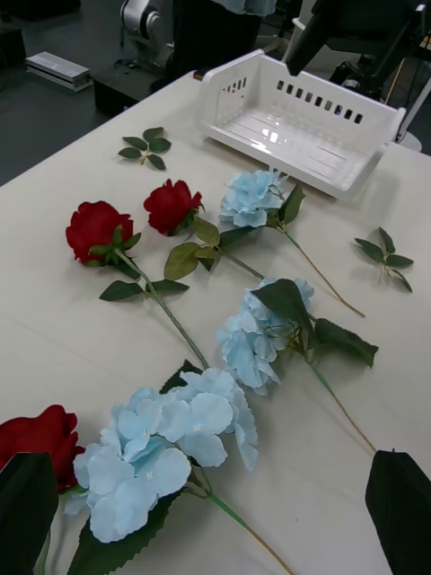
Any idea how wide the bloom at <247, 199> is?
7.9 centimetres
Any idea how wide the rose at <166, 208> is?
6.4 centimetres
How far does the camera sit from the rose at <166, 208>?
51.3 centimetres
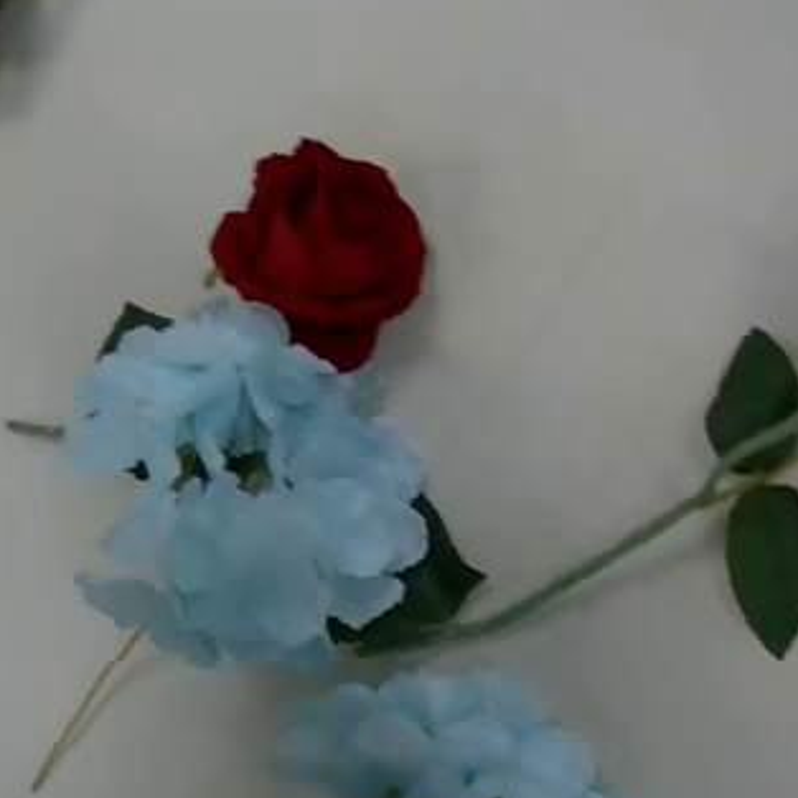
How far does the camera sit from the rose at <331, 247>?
41.7 centimetres
